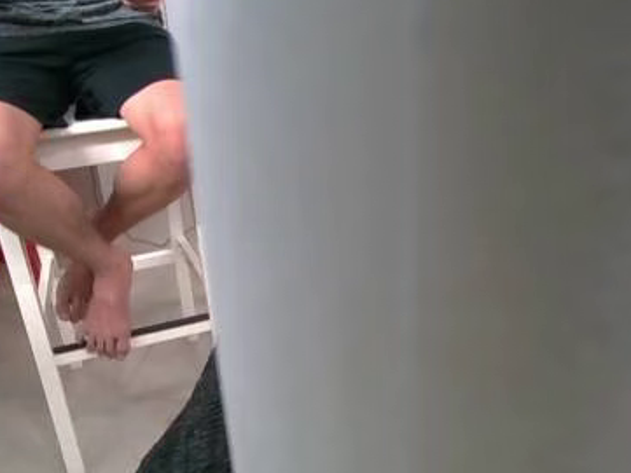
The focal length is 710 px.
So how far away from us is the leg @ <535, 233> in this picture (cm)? That's 3.8 centimetres.
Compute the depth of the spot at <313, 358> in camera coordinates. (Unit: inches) The camera is 1.9 inches from the spot at <313, 358>.
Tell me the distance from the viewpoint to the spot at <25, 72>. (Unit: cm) 105.8 centimetres from the camera.
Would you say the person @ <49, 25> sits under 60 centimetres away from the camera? No.
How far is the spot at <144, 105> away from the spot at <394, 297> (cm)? I'd say 106.5 centimetres.
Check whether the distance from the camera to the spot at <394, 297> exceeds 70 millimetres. No.
